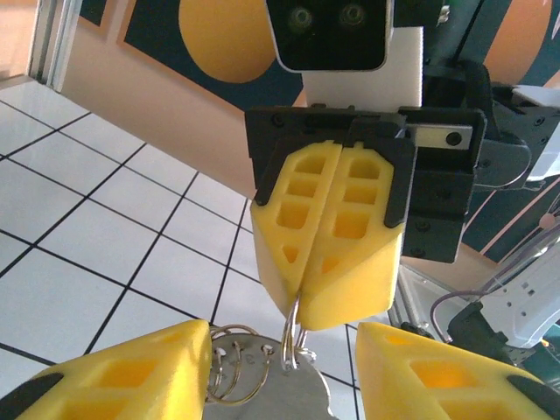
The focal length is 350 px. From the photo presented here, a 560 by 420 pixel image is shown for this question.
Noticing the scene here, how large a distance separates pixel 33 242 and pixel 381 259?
0.373 meters

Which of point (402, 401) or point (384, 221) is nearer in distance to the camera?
point (402, 401)

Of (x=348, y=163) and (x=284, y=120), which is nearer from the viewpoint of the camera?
(x=348, y=163)

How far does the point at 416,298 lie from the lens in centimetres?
69.9

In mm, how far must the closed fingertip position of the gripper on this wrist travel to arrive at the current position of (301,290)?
14

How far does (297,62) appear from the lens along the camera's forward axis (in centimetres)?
13.4

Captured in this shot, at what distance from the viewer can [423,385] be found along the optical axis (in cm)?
6.1

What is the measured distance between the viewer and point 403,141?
12.5cm

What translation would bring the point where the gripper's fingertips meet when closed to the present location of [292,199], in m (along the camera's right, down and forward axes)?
(0.003, -0.039, 0.024)

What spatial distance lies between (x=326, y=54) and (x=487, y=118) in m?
0.127

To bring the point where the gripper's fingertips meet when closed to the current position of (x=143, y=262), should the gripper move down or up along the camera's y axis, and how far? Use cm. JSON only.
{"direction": "down", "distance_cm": 2.5}

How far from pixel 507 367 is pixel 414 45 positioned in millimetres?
111

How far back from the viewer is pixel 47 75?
60.5 centimetres

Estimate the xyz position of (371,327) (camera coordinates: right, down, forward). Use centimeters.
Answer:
(2.3, 2.8, 8.4)

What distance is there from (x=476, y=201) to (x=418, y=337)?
0.740 metres

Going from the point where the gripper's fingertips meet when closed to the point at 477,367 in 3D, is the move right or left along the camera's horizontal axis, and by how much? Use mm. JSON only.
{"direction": "right", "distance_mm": 37}

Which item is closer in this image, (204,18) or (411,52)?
(411,52)

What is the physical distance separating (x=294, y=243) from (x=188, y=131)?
0.608 meters

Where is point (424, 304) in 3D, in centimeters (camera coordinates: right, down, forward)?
(29.7, 18.9, 69.9)

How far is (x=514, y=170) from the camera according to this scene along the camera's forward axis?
22.2 centimetres

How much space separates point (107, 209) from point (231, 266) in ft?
0.579

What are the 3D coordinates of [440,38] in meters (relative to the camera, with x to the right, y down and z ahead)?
(0.088, -0.094, 0.186)

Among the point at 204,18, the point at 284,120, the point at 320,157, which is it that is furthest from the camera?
the point at 204,18

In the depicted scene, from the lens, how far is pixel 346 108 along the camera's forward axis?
0.150m

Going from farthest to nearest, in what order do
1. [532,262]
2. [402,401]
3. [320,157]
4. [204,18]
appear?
[204,18] > [532,262] > [320,157] > [402,401]

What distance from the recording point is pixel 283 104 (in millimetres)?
635

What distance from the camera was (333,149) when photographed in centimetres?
12.9
